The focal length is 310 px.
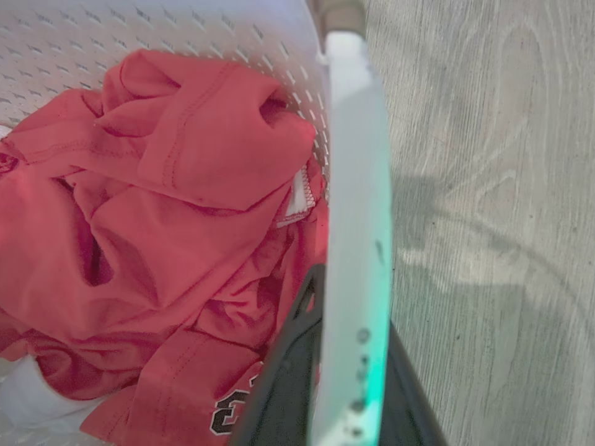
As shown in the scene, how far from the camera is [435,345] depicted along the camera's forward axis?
0.661ft

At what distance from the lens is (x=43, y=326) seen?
0.179 m

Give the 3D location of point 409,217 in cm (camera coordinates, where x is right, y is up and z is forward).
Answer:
(7.9, 0.4, 21.0)

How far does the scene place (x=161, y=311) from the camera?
0.563ft

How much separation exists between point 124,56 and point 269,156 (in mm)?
90

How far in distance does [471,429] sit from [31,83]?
0.347 metres

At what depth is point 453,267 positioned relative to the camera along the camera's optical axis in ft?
0.661

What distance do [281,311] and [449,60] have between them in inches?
8.23

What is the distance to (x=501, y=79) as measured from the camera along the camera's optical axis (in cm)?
20.0

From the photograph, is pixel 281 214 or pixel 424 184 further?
pixel 424 184

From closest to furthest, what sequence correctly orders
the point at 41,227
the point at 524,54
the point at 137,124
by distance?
the point at 137,124
the point at 41,227
the point at 524,54

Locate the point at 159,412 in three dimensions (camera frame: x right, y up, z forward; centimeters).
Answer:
(-6.9, -9.5, 15.8)

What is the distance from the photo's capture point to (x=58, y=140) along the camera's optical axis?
0.549ft

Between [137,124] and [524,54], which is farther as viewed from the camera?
[524,54]

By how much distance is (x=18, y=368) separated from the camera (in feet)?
0.616

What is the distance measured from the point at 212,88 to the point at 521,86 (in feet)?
0.684

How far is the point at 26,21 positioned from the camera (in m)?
0.149

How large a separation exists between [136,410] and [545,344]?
24.9 centimetres

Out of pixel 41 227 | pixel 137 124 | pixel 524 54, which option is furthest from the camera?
pixel 524 54

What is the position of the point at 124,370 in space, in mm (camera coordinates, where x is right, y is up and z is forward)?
(-99, -85, 185)

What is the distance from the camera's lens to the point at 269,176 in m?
0.142

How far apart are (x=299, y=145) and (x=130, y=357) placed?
15.3cm
